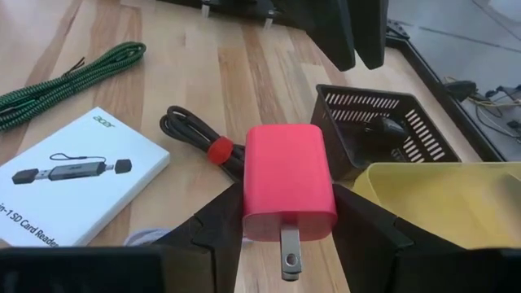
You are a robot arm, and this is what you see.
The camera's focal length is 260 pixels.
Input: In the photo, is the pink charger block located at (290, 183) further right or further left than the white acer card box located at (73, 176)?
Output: right
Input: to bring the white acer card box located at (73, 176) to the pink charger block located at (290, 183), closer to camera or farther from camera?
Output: closer
